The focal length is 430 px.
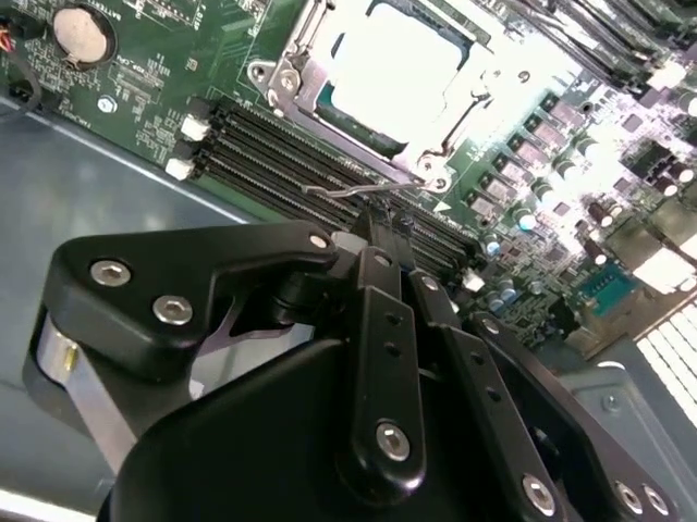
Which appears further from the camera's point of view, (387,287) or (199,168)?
(199,168)

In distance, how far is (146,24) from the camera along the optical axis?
0.558 feet

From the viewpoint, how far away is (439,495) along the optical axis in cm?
6.6

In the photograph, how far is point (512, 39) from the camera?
166 millimetres

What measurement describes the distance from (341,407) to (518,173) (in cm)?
15.7

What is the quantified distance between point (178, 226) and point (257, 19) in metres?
0.090

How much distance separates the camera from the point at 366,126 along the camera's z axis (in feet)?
0.600

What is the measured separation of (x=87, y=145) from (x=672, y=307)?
275mm

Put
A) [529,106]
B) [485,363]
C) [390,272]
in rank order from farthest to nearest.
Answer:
[529,106] → [390,272] → [485,363]

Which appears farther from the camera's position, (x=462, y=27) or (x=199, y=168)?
(x=199, y=168)

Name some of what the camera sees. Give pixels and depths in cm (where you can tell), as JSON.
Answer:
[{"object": "wire lever", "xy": [355, 191]}, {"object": "cpu cover", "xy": [326, 49], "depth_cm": 16.7}]

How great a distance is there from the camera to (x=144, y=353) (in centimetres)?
6.7

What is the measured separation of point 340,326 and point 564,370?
0.183m

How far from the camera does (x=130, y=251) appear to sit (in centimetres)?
7.8

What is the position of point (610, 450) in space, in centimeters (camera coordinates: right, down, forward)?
(5.4, 3.9, 8.7)

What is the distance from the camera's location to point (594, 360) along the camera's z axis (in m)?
0.220

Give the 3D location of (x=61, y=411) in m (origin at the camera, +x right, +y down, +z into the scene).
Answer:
(-0.053, 0.028, 0.079)

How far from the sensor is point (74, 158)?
0.181 meters
